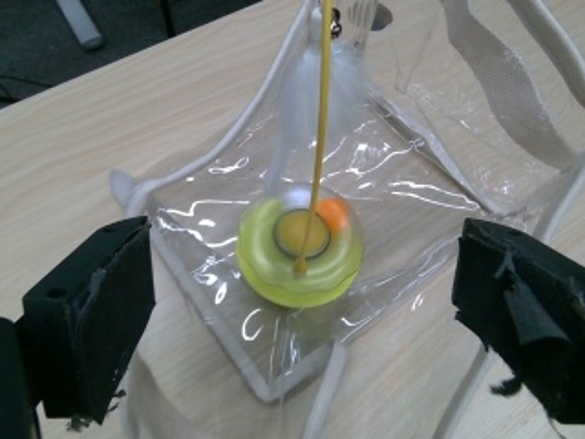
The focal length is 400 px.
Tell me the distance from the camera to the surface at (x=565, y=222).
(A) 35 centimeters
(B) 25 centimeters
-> (A) 35 centimeters
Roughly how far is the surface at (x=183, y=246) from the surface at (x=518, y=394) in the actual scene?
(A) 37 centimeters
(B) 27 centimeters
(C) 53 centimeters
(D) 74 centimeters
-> (B) 27 centimeters
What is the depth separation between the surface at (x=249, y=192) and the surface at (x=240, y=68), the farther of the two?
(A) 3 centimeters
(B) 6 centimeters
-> (B) 6 centimeters
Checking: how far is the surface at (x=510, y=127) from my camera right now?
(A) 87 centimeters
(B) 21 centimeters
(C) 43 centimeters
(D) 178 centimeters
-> (B) 21 centimeters
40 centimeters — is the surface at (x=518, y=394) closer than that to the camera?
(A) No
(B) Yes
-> (B) Yes
